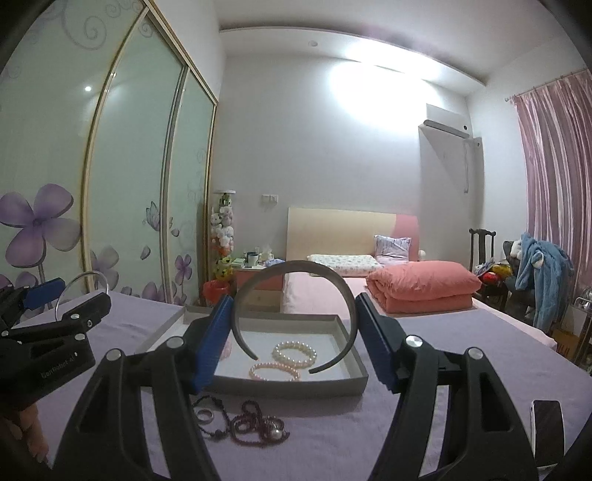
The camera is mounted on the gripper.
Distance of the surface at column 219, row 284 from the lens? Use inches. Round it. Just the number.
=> 81
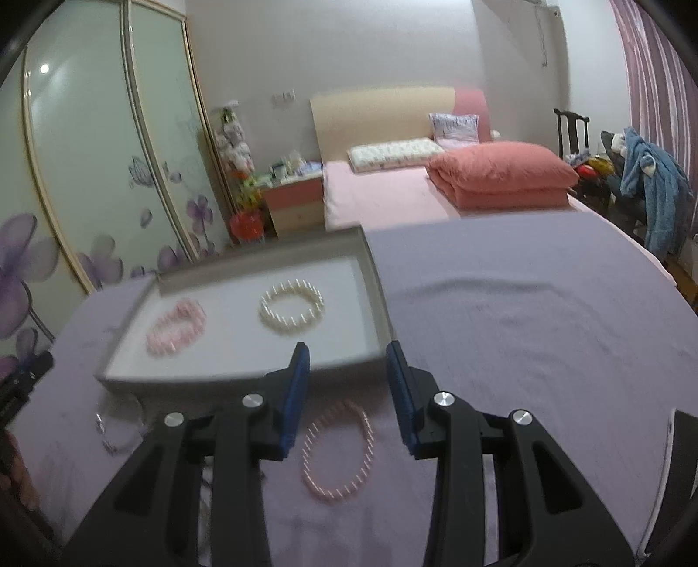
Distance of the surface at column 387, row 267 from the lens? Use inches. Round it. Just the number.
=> 12
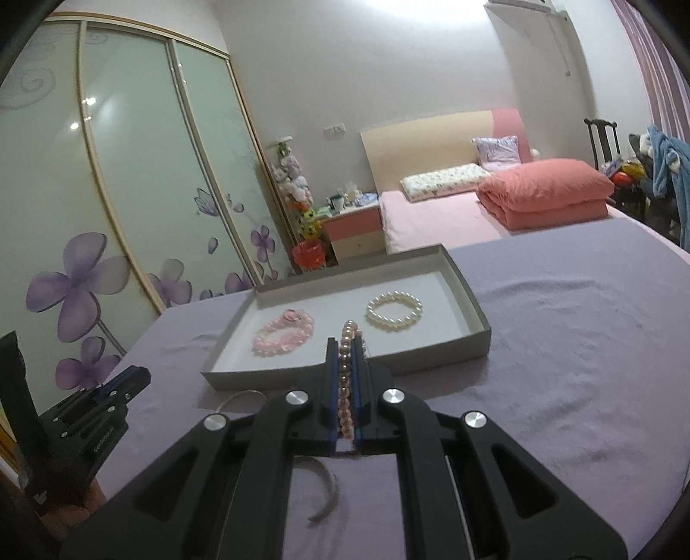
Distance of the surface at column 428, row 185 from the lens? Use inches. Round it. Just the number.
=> 67
